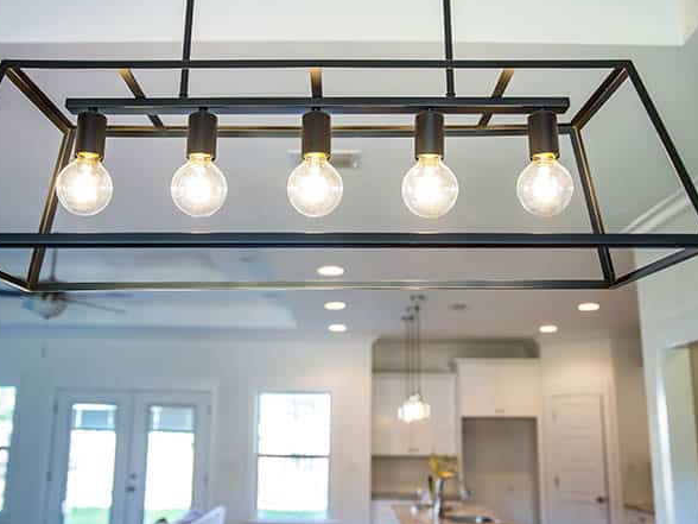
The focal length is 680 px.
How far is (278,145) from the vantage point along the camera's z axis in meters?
2.61

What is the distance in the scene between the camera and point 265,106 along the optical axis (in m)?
1.21

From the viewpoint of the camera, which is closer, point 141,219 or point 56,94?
point 56,94

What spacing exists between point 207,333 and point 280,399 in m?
1.14

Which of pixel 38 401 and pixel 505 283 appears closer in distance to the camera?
pixel 505 283

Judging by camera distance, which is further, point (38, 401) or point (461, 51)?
point (38, 401)

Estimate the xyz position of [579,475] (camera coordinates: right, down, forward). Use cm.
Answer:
(246, 228, 733)

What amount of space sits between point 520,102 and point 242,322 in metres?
6.55

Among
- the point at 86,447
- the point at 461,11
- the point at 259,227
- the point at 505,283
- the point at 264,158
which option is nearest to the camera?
the point at 505,283

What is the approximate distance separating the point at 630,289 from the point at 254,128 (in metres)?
4.51

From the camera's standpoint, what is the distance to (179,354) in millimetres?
7804

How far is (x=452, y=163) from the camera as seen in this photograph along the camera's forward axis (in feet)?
9.15

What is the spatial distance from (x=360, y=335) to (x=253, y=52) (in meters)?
6.10

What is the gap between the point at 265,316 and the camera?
760 centimetres

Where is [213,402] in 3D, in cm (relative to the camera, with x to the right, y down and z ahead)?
(-154, 159, 769)

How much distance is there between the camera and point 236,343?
7.88 meters

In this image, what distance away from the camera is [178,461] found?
24.8 feet

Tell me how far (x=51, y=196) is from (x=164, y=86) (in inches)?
31.4

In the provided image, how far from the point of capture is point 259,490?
7.58m

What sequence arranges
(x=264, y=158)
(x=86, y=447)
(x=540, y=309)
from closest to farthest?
1. (x=264, y=158)
2. (x=540, y=309)
3. (x=86, y=447)

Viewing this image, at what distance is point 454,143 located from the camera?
2600 millimetres

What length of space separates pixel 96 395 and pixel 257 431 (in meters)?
1.85

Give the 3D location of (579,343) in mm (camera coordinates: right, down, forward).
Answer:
(2545, 904, 7586)
